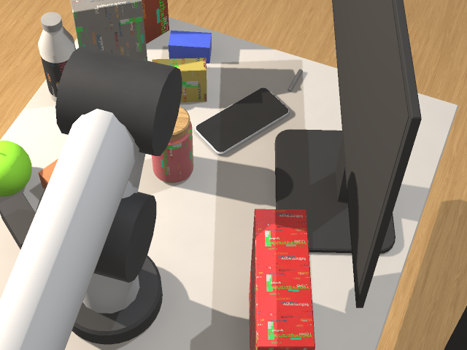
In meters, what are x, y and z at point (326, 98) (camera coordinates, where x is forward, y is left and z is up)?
(1.341, -0.151, 0.124)

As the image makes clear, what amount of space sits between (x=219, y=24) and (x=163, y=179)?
1470mm

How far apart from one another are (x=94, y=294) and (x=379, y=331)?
37.9cm

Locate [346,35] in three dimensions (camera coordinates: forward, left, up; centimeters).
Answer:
(107.8, -14.9, 18.3)

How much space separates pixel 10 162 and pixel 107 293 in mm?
270

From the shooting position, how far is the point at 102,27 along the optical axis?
1.24 m

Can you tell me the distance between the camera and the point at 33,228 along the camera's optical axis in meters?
0.87

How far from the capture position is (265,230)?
36.88 inches

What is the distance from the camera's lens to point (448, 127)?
1309mm

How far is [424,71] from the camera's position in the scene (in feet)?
8.21

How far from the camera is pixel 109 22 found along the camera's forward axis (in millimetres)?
1231

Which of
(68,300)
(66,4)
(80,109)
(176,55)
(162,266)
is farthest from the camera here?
(66,4)

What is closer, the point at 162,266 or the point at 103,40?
the point at 162,266

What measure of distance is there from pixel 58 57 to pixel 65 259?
0.48m

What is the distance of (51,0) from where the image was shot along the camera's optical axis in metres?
2.67

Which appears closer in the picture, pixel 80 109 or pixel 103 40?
pixel 80 109

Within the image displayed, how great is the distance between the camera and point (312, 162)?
1250 millimetres
